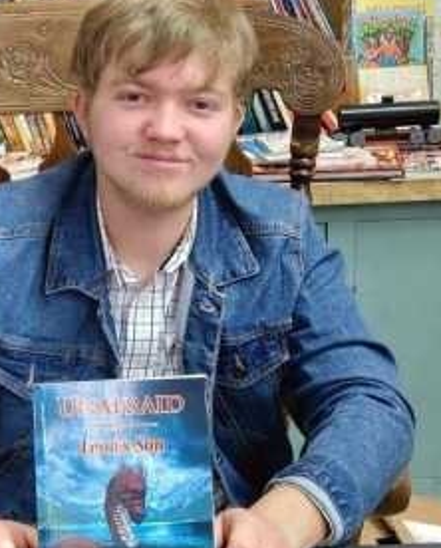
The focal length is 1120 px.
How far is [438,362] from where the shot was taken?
2.35 m

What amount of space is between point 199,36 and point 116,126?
0.12 m

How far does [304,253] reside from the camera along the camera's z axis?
127cm

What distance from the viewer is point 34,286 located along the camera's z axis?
4.00 feet

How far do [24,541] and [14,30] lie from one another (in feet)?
2.46

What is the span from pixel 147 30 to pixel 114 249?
0.87 feet

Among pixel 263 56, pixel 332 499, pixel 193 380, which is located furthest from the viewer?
pixel 263 56

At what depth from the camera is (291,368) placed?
125 cm

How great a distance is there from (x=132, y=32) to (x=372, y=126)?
130 centimetres

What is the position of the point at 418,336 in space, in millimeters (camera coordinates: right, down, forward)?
(404, 129, 2324)

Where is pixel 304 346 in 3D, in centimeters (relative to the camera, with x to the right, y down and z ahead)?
(9, 8, 124)

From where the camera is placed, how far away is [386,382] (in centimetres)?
119

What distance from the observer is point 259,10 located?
4.83 ft

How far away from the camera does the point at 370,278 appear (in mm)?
2269

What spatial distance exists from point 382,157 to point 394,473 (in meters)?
1.18

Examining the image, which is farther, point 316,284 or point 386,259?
point 386,259

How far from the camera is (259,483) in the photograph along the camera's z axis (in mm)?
1333

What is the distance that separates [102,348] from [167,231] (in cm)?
15

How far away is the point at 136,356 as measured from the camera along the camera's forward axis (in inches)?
50.1

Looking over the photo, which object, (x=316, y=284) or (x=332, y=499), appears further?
(x=316, y=284)

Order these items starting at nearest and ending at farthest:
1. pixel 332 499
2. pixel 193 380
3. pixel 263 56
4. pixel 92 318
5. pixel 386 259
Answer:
pixel 193 380, pixel 332 499, pixel 92 318, pixel 263 56, pixel 386 259

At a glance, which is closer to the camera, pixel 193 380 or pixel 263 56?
pixel 193 380

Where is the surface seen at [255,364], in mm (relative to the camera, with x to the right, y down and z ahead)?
(39, 101, 1259)
